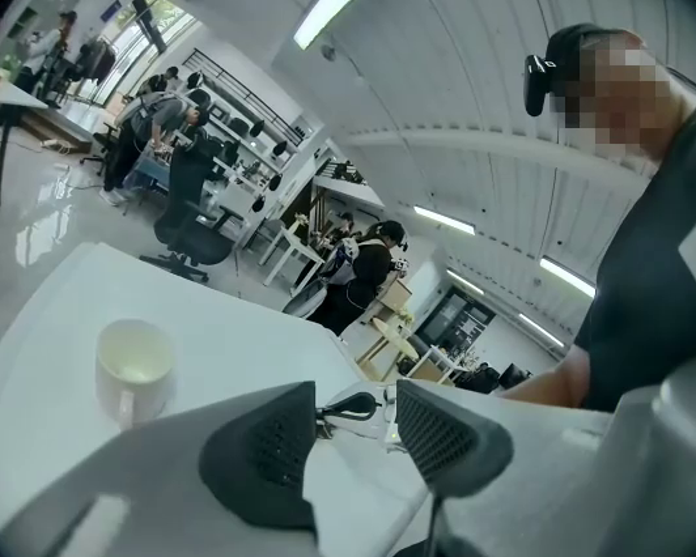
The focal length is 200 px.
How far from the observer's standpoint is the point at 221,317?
40.0 cm

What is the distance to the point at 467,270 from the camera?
448.1 cm

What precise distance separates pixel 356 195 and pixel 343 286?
3761 mm

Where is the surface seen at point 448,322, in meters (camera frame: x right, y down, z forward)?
(2.390, 1.042, 4.354)

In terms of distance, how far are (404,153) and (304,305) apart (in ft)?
9.012

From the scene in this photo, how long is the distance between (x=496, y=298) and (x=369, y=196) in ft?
12.616

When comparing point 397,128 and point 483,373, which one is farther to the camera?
point 483,373

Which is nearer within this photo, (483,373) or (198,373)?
(198,373)

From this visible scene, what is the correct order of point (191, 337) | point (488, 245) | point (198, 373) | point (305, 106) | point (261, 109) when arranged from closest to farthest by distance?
point (198, 373)
point (191, 337)
point (305, 106)
point (488, 245)
point (261, 109)

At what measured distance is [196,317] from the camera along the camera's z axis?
1.125ft

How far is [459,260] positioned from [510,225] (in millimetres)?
2274

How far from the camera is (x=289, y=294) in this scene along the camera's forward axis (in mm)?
2933

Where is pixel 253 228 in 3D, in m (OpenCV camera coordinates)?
(-1.611, -0.862, 3.154)

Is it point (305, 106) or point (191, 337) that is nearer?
point (191, 337)

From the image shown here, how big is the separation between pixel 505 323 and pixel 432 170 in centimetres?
388.2

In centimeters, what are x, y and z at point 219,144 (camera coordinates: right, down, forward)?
(-174.6, -182.5, 213.8)

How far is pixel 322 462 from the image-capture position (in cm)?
26.0

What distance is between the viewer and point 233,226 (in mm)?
2412

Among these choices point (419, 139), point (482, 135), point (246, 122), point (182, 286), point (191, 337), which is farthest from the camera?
point (246, 122)

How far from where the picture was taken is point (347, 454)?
0.305m

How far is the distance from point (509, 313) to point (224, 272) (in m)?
5.563

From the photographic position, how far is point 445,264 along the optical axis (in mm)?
4449

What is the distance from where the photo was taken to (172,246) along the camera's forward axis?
105.6cm
